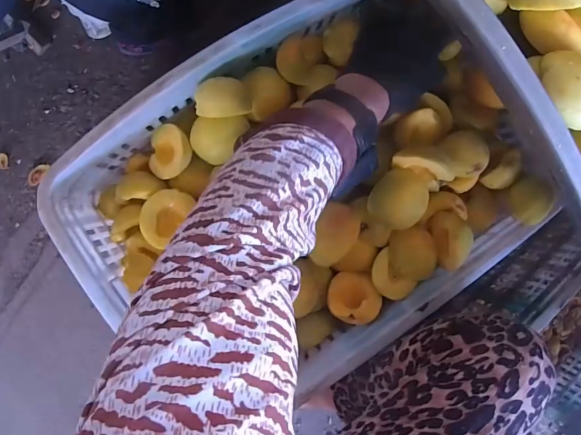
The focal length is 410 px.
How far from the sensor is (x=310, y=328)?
47.3cm

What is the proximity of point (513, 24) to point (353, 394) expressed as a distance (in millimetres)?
411

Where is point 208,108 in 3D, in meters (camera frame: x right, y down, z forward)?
(-0.086, -0.114, 0.409)

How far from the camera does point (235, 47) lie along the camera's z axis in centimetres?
38.8

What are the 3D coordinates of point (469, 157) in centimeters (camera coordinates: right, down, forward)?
(18.9, -6.9, 40.9)

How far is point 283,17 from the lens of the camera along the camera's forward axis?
38.7 cm

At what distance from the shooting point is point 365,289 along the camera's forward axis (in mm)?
455

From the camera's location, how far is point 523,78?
23.1 centimetres

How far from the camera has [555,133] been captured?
235 millimetres

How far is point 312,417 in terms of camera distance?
25.83 inches

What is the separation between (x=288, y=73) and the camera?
0.433 metres

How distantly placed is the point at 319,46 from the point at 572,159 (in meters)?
0.322

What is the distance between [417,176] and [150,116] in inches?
11.54

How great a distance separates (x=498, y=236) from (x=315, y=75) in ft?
0.935

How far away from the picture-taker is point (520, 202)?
0.422m

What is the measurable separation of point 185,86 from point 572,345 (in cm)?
90.4

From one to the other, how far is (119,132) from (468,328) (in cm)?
39.8

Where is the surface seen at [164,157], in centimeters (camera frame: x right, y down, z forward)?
(-14.6, -7.1, 45.5)
